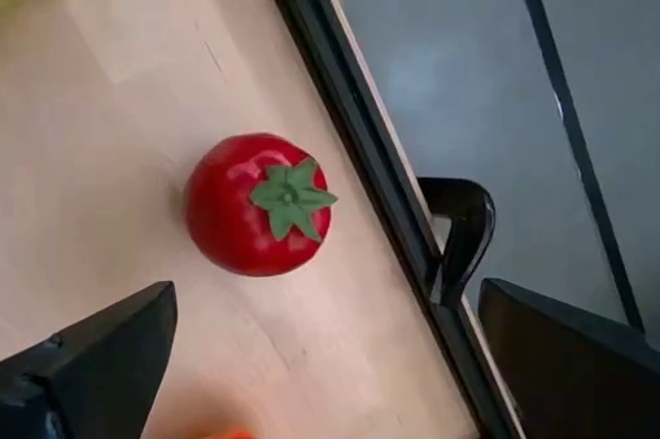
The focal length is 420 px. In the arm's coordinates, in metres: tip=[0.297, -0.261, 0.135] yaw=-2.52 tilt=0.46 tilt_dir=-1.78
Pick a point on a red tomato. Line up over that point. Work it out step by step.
Red tomato: pixel (254, 205)
Going straight down, the gripper lands at: (241, 263)
Gap right in the image ≈ 0.004 m
Gap up in the image ≈ 0.026 m
Image right, in the arm's axes = (cos(yaw), sin(yaw)) = (cos(-2.52), sin(-2.52)) = (-0.813, -0.582)
Image up, in the arm's axes = (-sin(yaw), cos(yaw)) = (0.582, -0.813)
Move = gap right × image right + gap up × image up = 0.004 × (-0.813, -0.582) + 0.026 × (0.582, -0.813) = (0.012, -0.023) m
Goal = tip + move = (0.297, -0.261) + (0.012, -0.023) = (0.309, -0.284) m
Distance to move = √(0.012² + (-0.023)²) = 0.026 m
Lined up to begin with (within 0.02 m)? 0.026 ≥ 0.02, so no
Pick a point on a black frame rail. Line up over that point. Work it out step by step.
Black frame rail: pixel (388, 194)
Going straight down, the gripper lands at: (241, 263)
Gap right in the image ≈ 0.102 m
Gap up in the image ≈ 0.034 m
Image right, in the arm's axes = (cos(yaw), sin(yaw)) = (cos(-2.52), sin(-2.52)) = (-0.813, -0.582)
Image up, in the arm's axes = (-sin(yaw), cos(yaw)) = (0.582, -0.813)
Move = gap right × image right + gap up × image up = 0.102 × (-0.813, -0.582) + 0.034 × (0.582, -0.813) = (-0.063, -0.087) m
Goal = tip + move = (0.297, -0.261) + (-0.063, -0.087) = (0.234, -0.348) m
Distance to move = √((-0.063)² + (-0.087)²) = 0.107 m
Lined up to begin with (within 0.02 m)? 0.107 ≥ 0.02, so no
